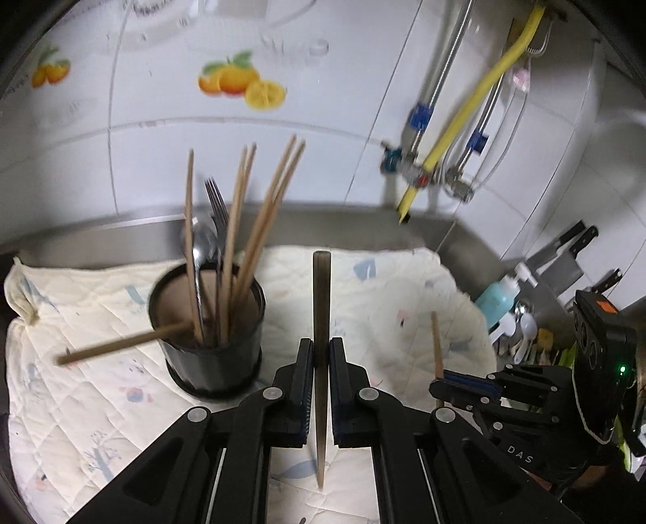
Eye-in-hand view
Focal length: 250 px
Query: How much distance separates the camera from the spot at pixel <267, 414>? Use centimetres. Round it. Tell me briefly.
Result: 7 cm or so.
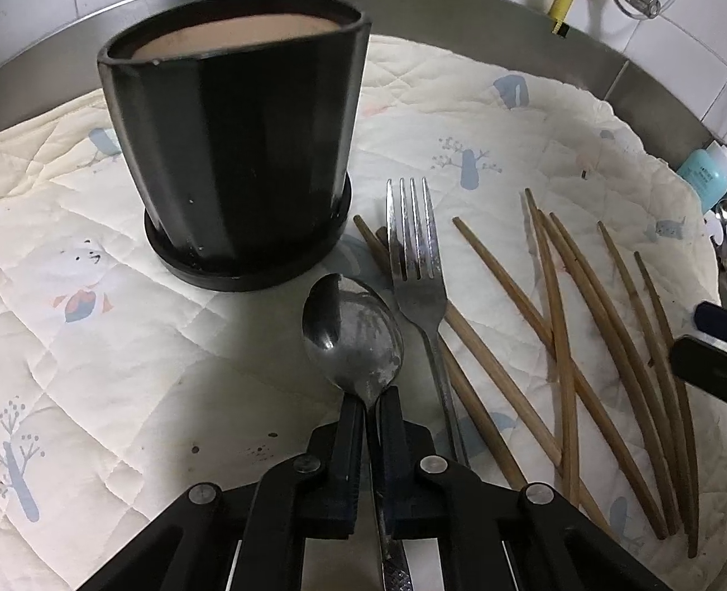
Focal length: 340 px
Query: How much distance separates the camera from the spot at pixel <599, 310>? Use centimetres. Round it. Tell me briefly.
Result: 18 cm or so.
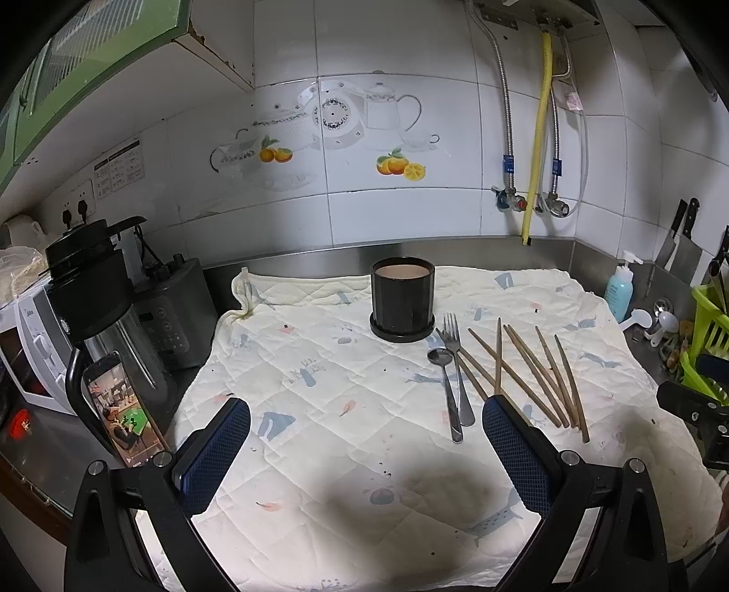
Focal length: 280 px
Query: How much distance separates the camera from the spot at pixel <215, 512>? Use centimetres. Round it. Tell me briefly.
Result: 21 cm or so.
